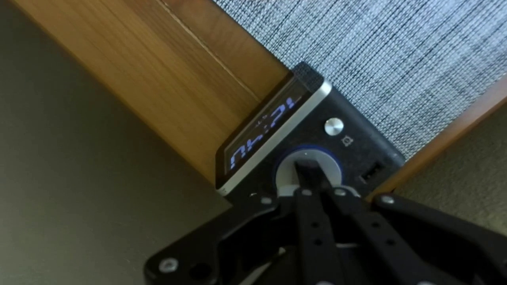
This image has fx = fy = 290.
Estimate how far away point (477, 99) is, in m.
0.214
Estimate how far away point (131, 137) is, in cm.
58.9
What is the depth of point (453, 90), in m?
0.214
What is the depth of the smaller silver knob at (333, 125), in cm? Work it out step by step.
Real span: about 1.1 cm
Edges: (326, 133), (340, 119)
Span in pixels = sqrt((340 - 326)^2 + (133 - 119)^2) = 20 px
Depth = focal length * real span / span in pixels = 290 * 1.1 / 20 = 15.9 cm
